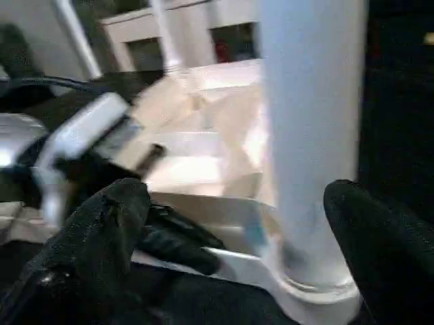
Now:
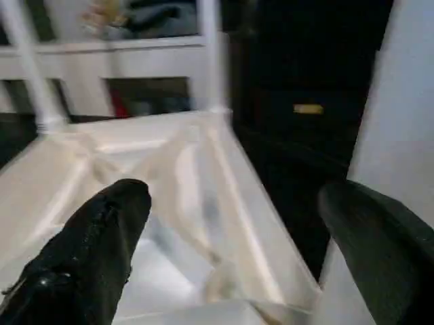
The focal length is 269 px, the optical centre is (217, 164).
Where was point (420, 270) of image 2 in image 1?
on the gripper
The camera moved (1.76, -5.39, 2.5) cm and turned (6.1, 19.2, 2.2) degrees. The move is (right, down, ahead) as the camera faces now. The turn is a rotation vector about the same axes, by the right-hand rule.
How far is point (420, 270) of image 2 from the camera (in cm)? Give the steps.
Same point in image 1: it moves with the camera, so can't triangulate
Depth ≈ 5.7 cm
